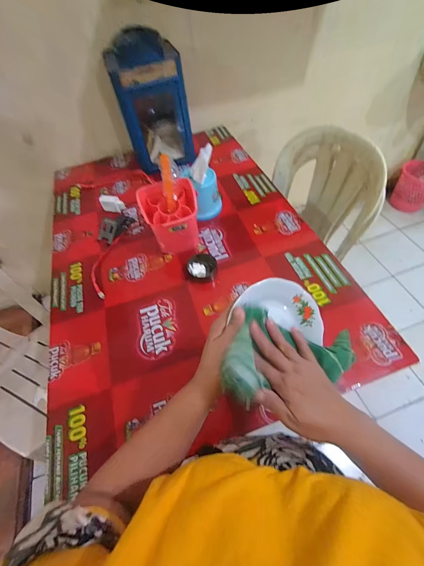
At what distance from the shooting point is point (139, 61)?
2.870 ft

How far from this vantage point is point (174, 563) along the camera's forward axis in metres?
0.181

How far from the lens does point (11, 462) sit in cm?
121.3

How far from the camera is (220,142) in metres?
1.207

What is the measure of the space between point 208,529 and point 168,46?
1270 mm

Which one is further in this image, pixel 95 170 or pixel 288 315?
pixel 95 170

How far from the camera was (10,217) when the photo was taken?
1231 mm

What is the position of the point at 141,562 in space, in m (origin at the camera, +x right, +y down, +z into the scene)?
(-0.049, 0.193, 0.179)

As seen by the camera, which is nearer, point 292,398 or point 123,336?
point 292,398

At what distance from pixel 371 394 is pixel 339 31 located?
1888 mm

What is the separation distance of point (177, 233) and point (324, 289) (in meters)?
0.436

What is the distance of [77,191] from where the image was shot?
1.072 m

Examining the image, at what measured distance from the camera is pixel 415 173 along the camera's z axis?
6.224 feet

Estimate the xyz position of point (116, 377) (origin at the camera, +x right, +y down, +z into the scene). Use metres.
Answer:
(-0.223, 0.220, 0.602)

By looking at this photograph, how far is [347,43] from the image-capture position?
1.418 meters

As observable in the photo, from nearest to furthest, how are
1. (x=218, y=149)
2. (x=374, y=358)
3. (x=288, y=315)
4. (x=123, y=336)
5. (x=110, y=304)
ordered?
1. (x=288, y=315)
2. (x=374, y=358)
3. (x=123, y=336)
4. (x=110, y=304)
5. (x=218, y=149)

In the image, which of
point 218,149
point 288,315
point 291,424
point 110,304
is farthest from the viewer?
point 218,149

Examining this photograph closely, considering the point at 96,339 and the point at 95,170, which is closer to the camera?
the point at 96,339

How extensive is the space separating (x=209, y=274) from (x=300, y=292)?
0.379 metres

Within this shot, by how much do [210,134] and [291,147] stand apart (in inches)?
18.65

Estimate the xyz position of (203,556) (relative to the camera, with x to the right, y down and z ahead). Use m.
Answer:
(-0.006, 0.196, 0.186)

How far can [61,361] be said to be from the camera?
0.648m

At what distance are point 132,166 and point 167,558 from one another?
1.315 m
